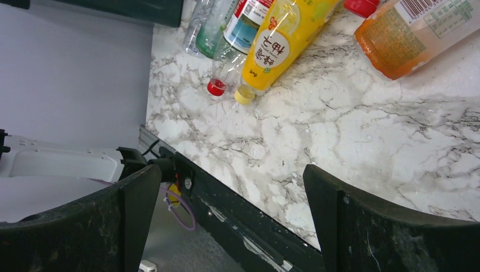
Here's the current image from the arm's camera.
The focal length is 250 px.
- Which direction, left or right from the camera's perspective, does the yellow bottle near (295, 20) travel if someone pushes it directly away from the orange bottle near (414, 28)?
a) right
b) left
- b
- Swinging the camera left or right: which one points it more away from the orange bottle near (414, 28)?
a) right
b) left
- b
- If pixel size alone were used to judge real size, would that method overestimate or underestimate the yellow bottle near (295, 20) relative to the orange bottle near (414, 28)?
a) underestimate
b) overestimate
- a
- Suppose the yellow bottle near (295, 20) and the orange bottle near (414, 28) were shifted, keeping their distances from the camera, so it looked straight through both. Which would be at the back, the yellow bottle near (295, 20) or the orange bottle near (414, 28)?
a) the orange bottle
b) the yellow bottle
- b
